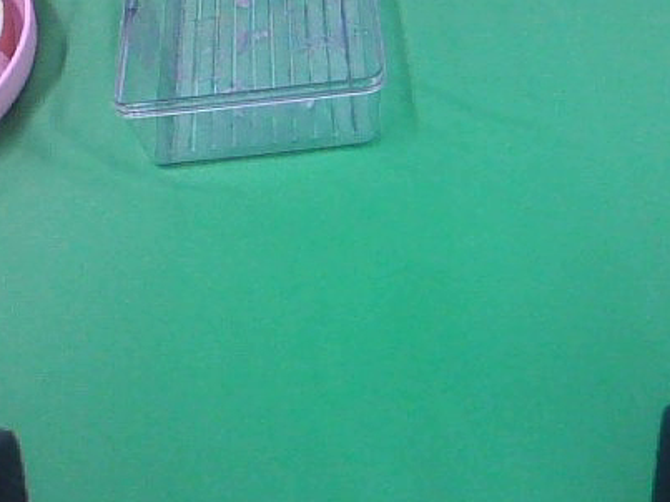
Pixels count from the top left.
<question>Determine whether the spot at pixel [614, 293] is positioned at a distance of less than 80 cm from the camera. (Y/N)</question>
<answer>Y</answer>
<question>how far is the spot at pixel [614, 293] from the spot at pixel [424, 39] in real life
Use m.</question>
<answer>0.188 m</answer>
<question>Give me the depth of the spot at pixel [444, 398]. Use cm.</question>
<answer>34.6 cm</answer>
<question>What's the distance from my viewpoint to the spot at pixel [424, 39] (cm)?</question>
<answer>47.2 cm</answer>
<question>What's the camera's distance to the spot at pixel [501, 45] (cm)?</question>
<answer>46.3 cm</answer>
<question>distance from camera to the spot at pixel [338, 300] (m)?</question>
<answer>0.378 m</answer>
